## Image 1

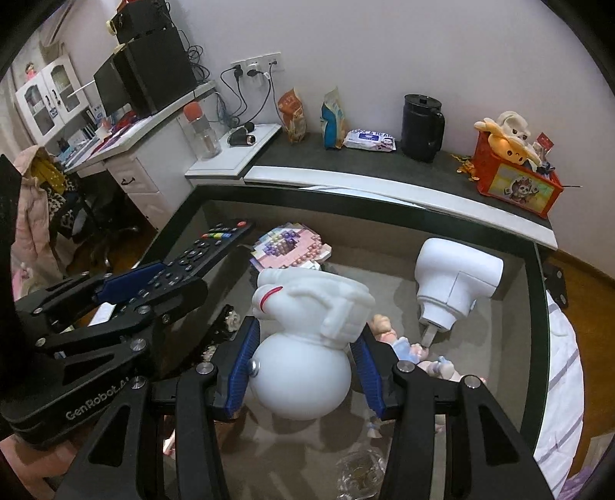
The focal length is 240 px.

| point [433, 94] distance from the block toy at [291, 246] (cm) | 86 |
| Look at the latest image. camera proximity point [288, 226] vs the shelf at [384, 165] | point [288, 226] |
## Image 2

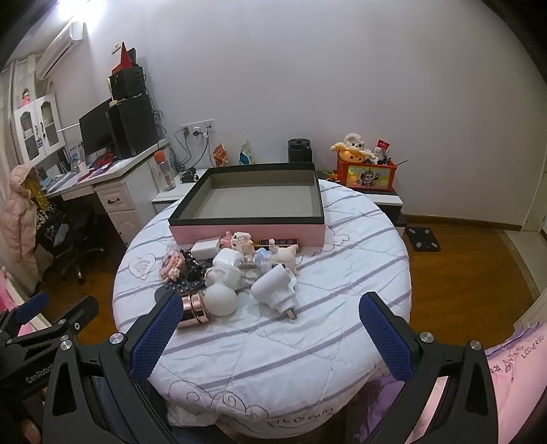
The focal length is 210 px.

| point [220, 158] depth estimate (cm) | 123 |
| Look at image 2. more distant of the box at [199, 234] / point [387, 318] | box at [199, 234] |
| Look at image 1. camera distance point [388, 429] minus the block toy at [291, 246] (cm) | -6 |
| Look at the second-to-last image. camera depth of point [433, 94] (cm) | 58 |
